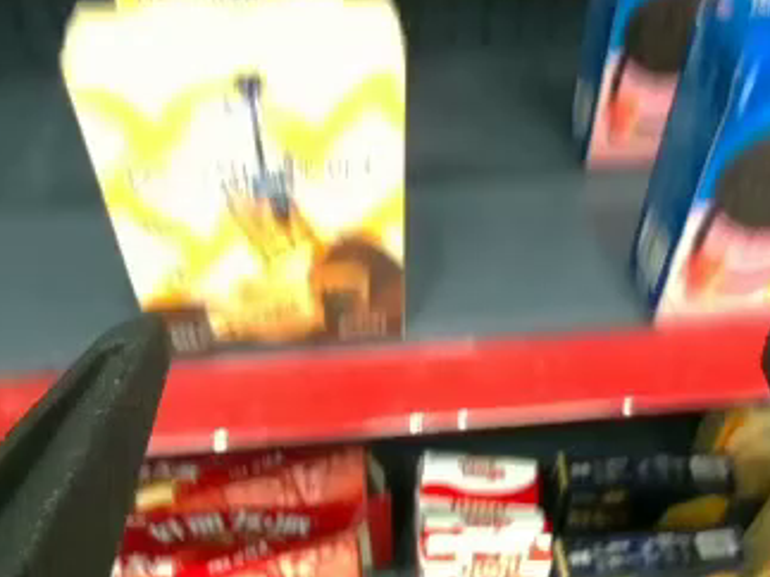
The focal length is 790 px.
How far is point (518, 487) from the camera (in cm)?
62.9
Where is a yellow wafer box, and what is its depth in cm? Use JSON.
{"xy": [237, 96], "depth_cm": 26.2}
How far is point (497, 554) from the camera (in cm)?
59.7
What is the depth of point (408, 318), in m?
0.369
